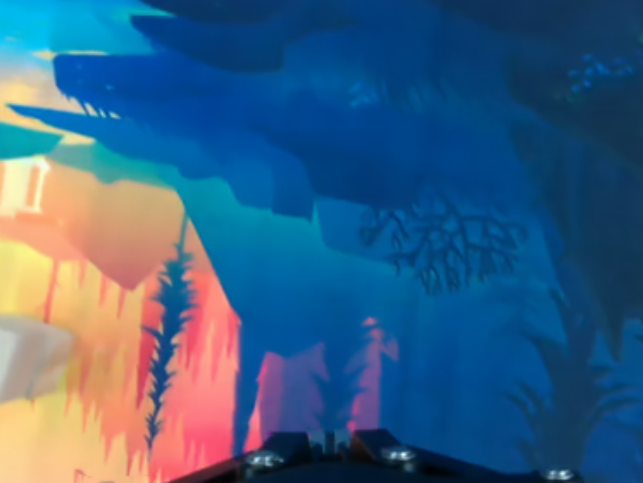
Prompt: What's the depth to point column 552, row 428? (Unit: cm) Round it. Leave out the unit.
Response: 36

Prompt: How far is point column 233, row 368 from point column 131, row 14? (Unit: cm) Round it. Leave out the unit.
Response: 18

Prompt: How far away does point column 219, row 56 sit from the point where this was shot? (Unit: cm) Round it. Leave out the unit.
Response: 38

Prompt: Would point column 435, row 173 be more than 50 cm from the camera in this shot? True or false?
Response: false

Prompt: Let me know the depth of point column 233, row 368. (Unit: cm) Round it. Leave out the unit.
Response: 37

